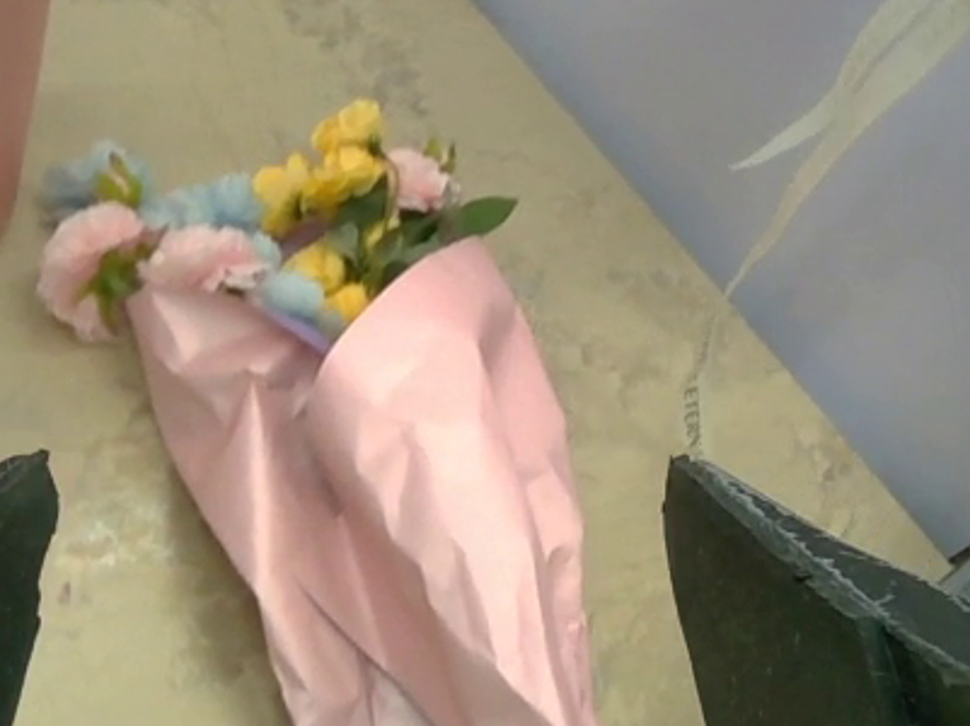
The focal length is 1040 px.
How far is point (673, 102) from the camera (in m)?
0.95
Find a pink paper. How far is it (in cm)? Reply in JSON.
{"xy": [373, 458], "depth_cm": 46.8}
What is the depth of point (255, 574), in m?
0.48
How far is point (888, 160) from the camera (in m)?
0.82
